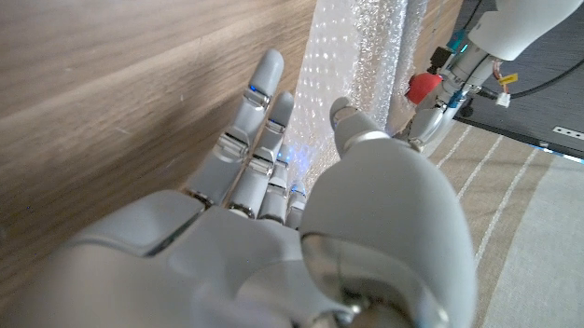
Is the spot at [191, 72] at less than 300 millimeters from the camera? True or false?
true
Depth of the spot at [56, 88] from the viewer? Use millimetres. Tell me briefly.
It's 107 millimeters away.
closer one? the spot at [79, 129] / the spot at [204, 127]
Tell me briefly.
That would be the spot at [79, 129].
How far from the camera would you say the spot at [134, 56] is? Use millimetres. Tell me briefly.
Maybe 123 millimeters.
